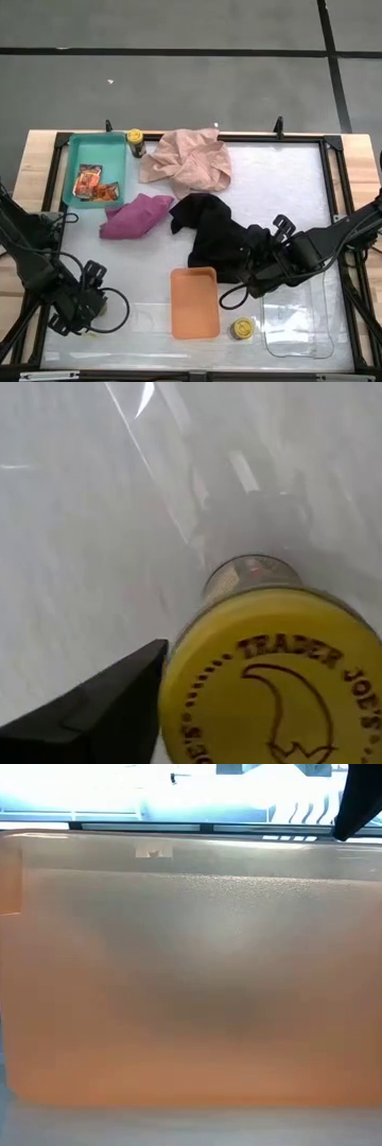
In which lateral direction, left or right, does the yellow lid at column 179, row 700 sit relative to the gripper?
left
